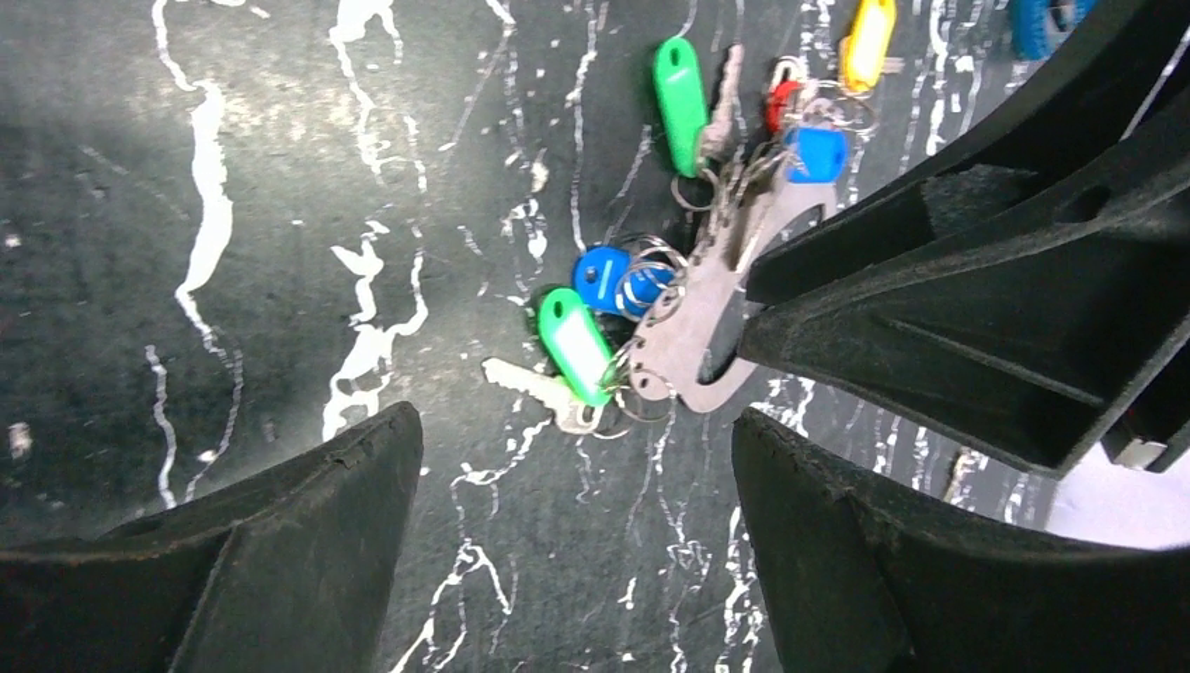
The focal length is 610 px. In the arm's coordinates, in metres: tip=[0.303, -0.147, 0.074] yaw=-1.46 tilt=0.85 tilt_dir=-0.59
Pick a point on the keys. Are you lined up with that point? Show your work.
Keys: pixel (578, 347)
Going straight down, the gripper lands at: (468, 358)
Gap right in the picture ≈ 0.038 m
Gap up in the picture ≈ -0.001 m
Picture right, in the arm's axes = (cos(yaw), sin(yaw)) = (cos(-1.46), sin(-1.46)) = (0.111, -0.994)
Picture up, in the arm's axes = (-sin(yaw), cos(yaw)) = (0.994, 0.111)
Move = gap right × picture right + gap up × picture up = 0.038 × (0.111, -0.994) + (-0.001) × (0.994, 0.111) = (0.003, -0.038) m
Goal = tip + move = (0.303, -0.147) + (0.003, -0.038) = (0.306, -0.185) m
Length of the move = √(0.003² + (-0.038)²) = 0.038 m
Lined up (within 0.02 m)? 0.038 ≥ 0.02, so no
